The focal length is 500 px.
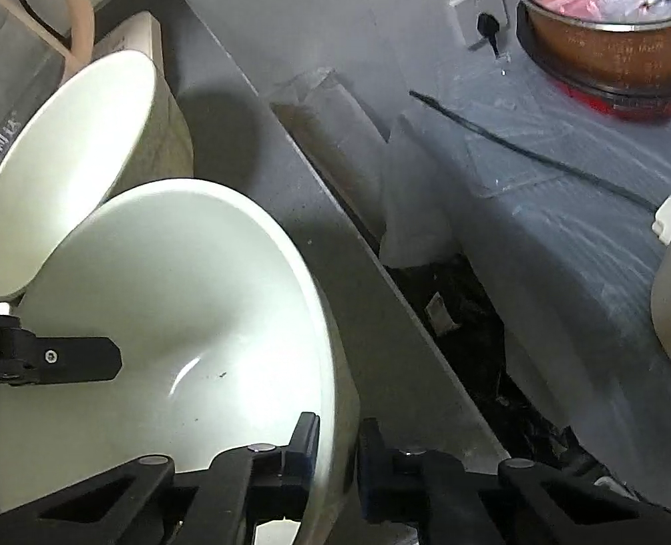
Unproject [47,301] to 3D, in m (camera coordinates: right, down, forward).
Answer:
(-0.106, 0.009, 0.160)

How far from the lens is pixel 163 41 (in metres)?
0.379

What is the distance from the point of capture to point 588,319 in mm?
412

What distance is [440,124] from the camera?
1.737 feet

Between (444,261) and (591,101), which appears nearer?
(591,101)

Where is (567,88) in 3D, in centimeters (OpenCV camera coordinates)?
(25.0, -20.4, 47.2)

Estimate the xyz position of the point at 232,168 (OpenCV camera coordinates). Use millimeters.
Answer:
(-58, -59, 271)

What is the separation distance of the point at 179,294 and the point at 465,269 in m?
0.585

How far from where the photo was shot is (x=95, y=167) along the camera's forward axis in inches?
11.16

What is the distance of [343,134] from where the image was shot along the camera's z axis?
63.3cm

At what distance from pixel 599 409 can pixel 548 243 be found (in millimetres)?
172

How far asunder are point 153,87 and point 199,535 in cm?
19.4

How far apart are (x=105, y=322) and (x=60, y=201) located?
6.00 inches

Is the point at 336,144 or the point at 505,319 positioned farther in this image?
the point at 336,144

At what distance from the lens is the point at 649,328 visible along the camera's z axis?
0.356 m

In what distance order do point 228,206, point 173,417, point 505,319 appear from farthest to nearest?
point 505,319 > point 173,417 > point 228,206

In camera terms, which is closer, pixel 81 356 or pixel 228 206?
pixel 228 206

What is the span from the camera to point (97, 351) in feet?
0.540

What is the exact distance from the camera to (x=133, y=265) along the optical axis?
0.547 feet

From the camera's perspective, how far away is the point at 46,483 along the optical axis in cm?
14.7

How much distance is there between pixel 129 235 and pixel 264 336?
5.9 centimetres

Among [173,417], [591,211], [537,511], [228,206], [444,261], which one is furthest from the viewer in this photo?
[444,261]

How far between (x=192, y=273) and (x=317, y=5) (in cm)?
47.3
